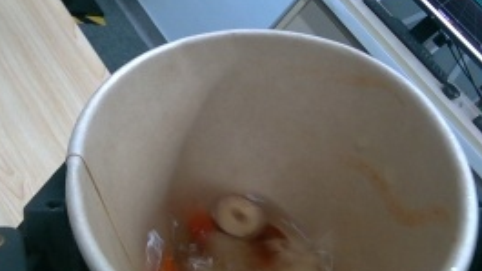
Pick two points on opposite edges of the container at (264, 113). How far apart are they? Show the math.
Physical size ≈ 7.1 cm
Opposite edges: (68, 189), (473, 195)
Size in the image = √((473 - 68)² + (195 - 189)²) = 405 px
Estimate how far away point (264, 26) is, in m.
1.481
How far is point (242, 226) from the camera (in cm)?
13.7
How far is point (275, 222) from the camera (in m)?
0.139
